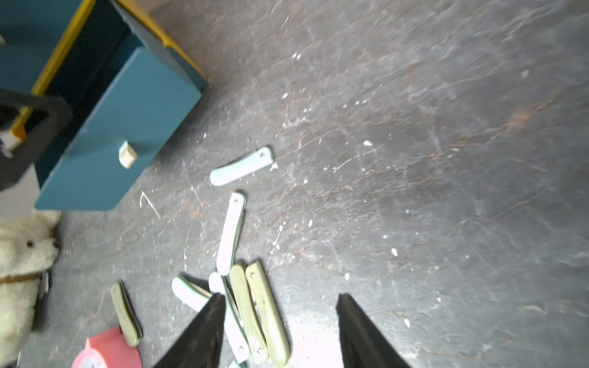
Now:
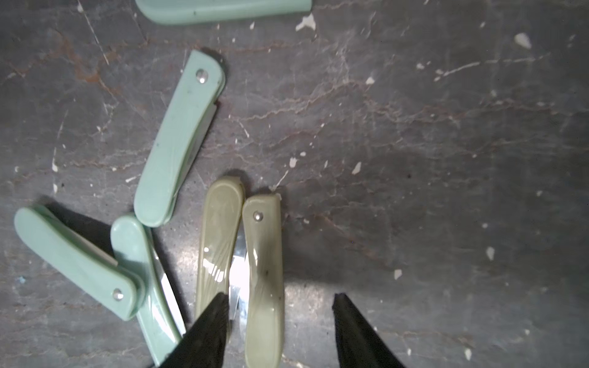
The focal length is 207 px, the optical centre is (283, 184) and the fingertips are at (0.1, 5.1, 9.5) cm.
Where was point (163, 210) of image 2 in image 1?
[228, 267]
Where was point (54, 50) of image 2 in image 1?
[183, 207]
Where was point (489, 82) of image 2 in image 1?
[359, 165]
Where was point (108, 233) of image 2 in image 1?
[207, 284]
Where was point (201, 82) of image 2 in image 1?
[236, 204]
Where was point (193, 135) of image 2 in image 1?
[236, 227]
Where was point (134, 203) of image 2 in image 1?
[216, 266]
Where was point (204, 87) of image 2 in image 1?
[238, 205]
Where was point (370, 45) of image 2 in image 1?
[301, 167]
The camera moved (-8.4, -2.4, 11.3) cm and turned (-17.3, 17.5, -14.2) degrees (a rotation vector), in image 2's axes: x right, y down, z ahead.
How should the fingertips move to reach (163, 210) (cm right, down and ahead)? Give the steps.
Match in image 1: (228, 267)
Lens distortion: small, but non-square pixels can throw off triangulation
Depth ≈ 11.9 cm
Right of the camera = (x − centre x) × depth ÷ focal length = (163 − 283) × 11.9 ÷ 207 = -6.9 cm
Down from the camera = (y − centre y) × depth ÷ focal length = (210 − 184) × 11.9 ÷ 207 = 1.5 cm
Offset = (right, down, depth) − fingertips = (-6.9, 1.5, 11.9) − (0.1, 5.1, 9.5) = (-7.0, -3.6, 2.4) cm
Between the fingers? no
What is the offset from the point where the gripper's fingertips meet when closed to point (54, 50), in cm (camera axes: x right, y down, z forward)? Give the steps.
Match in image 1: (183, 207)
Lens distortion: small, but non-square pixels can throw off triangulation
Depth ≈ 12.7 cm
Right of the camera ≈ -14.1 cm
Down from the camera ≈ -7.7 cm
Offset = (right, down, depth) − fingertips = (-14.1, -7.7, 12.7) − (0.1, 5.1, 9.5) = (-14.2, -12.8, 3.2) cm
Between the fingers? no
